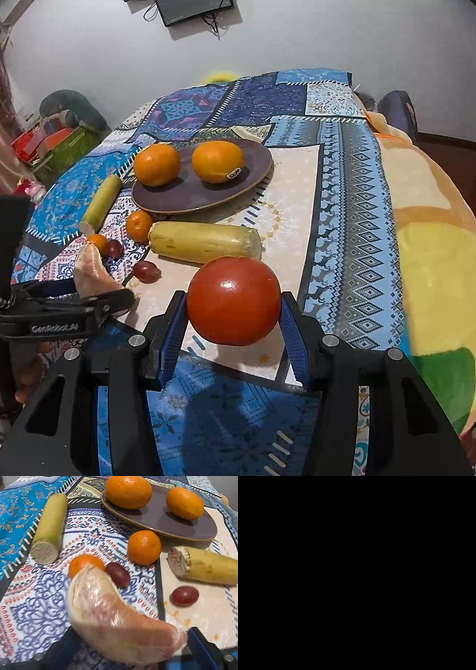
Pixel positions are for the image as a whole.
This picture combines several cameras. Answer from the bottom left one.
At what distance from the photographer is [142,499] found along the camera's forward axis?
166mm

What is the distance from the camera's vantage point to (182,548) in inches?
5.20

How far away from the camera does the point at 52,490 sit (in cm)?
20.6

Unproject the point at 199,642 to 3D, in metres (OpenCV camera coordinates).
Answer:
(0.056, 0.047, 0.077)

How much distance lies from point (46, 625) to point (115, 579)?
77 millimetres

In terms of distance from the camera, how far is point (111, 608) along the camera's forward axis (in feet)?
0.28

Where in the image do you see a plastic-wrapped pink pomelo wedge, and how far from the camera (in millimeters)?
[115,618], 82 millimeters

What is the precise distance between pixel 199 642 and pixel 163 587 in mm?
69

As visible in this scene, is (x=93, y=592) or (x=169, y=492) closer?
(x=93, y=592)

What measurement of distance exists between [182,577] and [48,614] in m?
0.14

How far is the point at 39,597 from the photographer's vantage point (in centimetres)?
12.3

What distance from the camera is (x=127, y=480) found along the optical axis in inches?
5.92

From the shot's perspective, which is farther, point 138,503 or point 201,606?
point 138,503

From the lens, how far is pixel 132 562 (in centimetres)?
15.2

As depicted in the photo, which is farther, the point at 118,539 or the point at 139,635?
the point at 118,539

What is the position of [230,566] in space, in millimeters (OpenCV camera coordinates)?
(131, -13, 127)

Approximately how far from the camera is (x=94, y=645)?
8.3 cm

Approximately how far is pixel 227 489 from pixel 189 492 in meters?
1.82
